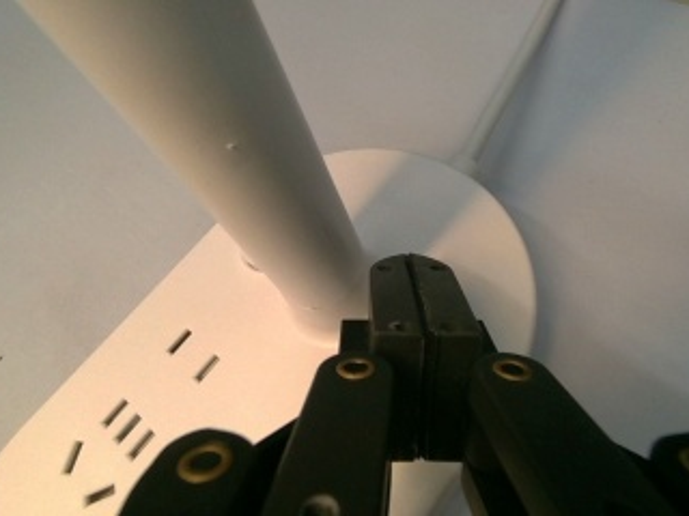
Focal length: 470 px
Operator: how far past the spot at pixel (487,278) is the spot at pixel (687,190), depth-wise
I need it in cm. A rough figure will do.
Robot: 3 centimeters.
Operator: how far past the stem at (216,140) is the spot at pixel (679,175), depth-wise
(A) 8 centimeters
(B) 5 centimeters
Robot: A
Operator: how far past the spot at pixel (610,287) is the spot at pixel (289,39), depth-wise
(A) 10 centimeters
(B) 18 centimeters
Robot: A
Operator: Using depth, how far is the stem at (216,140) from the spot at pixel (679,175)?
(A) 61 centimeters
(B) 15 centimeters
(C) 30 centimeters
Robot: B
Operator: Next, the distance between the spot at pixel (687,190) and the spot at pixel (487,278).
(A) 8 centimeters
(B) 16 centimeters
(C) 4 centimeters
(D) 31 centimeters
Robot: A
